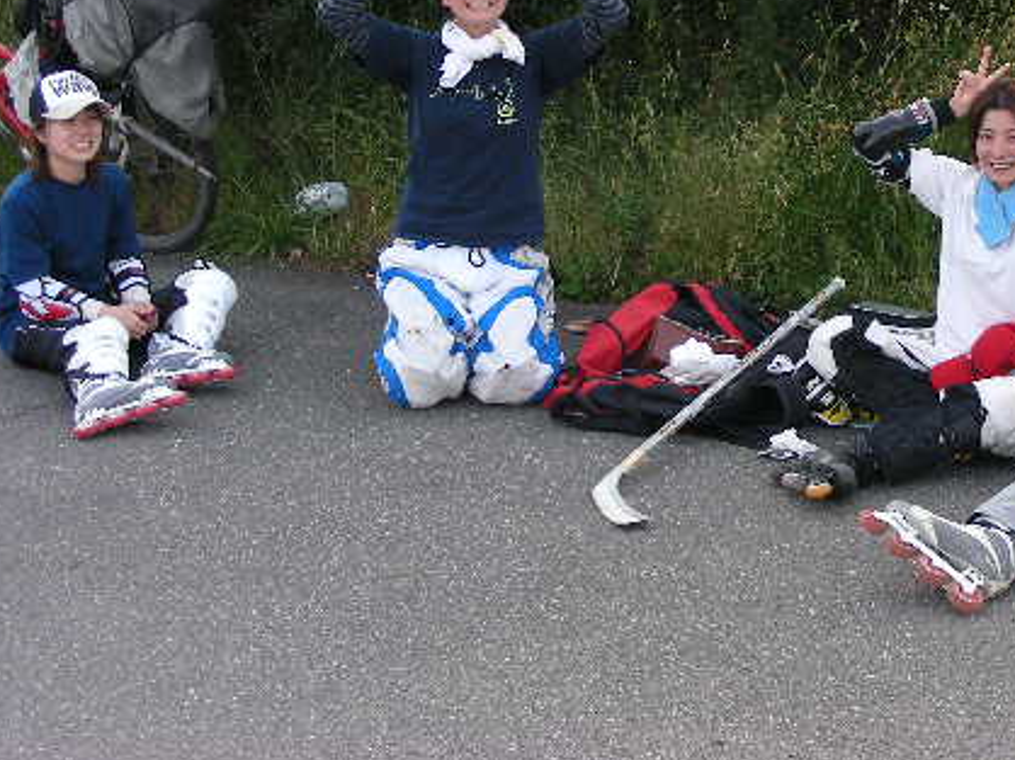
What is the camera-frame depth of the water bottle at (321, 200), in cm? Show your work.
Edge pixels: (294, 197), (349, 197)
Real size parallel to the image plane ≈ 18.4 cm
Size in pixels = 349 − 294 = 55 px
Focal length ≈ 2150 px
Depth = focal length × real size / size in pixels = 2150 × 18.4 / 55 = 719.3 cm
